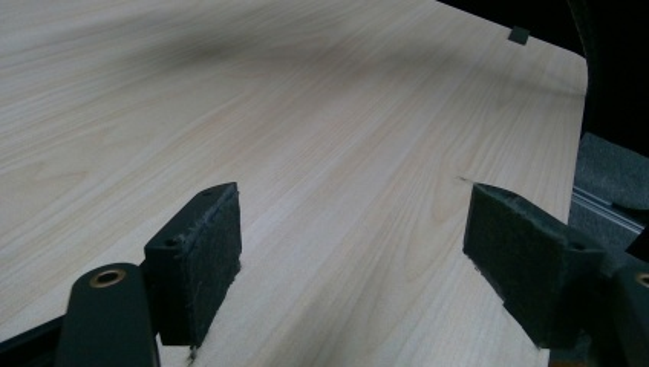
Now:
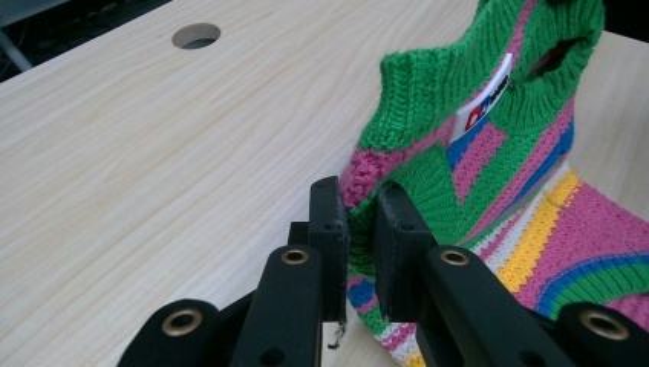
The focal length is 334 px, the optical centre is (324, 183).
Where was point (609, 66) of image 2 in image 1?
[443, 19]
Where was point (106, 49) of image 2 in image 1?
out of view
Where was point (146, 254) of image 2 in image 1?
[24, 69]
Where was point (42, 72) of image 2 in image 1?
out of view
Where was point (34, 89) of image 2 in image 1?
out of view
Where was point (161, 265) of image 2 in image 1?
[39, 76]
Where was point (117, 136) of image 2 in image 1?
out of view
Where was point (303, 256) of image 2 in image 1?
on the gripper
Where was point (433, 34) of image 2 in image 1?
out of view
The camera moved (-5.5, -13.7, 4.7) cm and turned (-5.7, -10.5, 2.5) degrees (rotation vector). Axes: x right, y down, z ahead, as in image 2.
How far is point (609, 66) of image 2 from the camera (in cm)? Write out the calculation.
Match in image 1: (443, 19)
Lens distortion: small
Without the rotation = (443, 19) rotated by (5.7, 10.5, -2.5) degrees = (518, -50)
Parallax in y = -50 − 66 = -116 px
Pixels from centre = -50 − 183 = -233 px
Depth = (focal length × move down − pixels from centre × move ahead) ÷ parallax = (334 × (-13.7) − (-233) × 4.7) ÷ (-116) = (-4575.8 − (-1095.1)) ÷ (-116) = -3480.7 ÷ (-116) = 30.0 cm
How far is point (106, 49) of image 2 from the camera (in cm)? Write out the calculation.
Match in image 1: out of view, so can't triangulate
Depth by eye ≈ 33.1 cm
